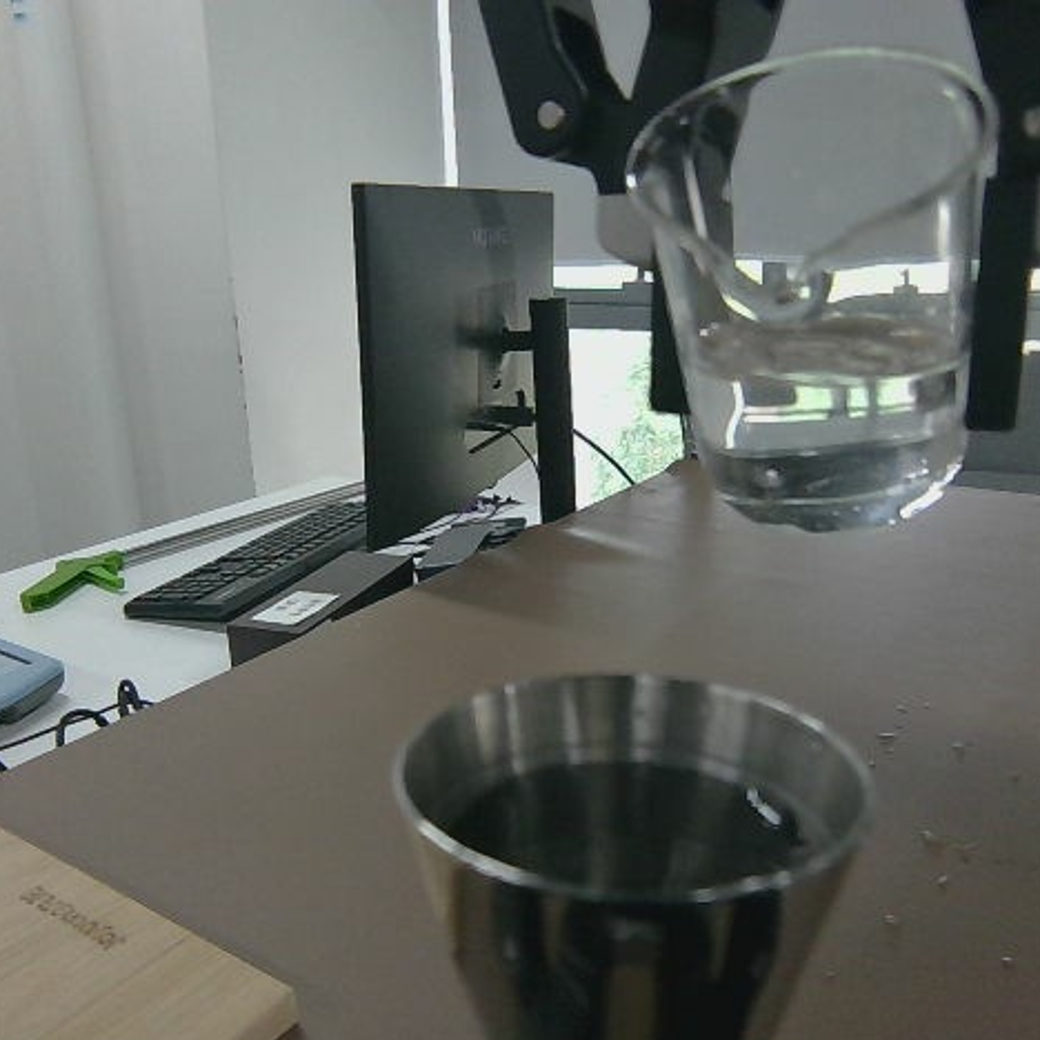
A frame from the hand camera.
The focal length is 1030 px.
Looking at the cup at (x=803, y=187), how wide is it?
1.9 inches
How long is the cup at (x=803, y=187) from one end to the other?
3.0 inches
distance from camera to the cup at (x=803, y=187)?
6.2 inches
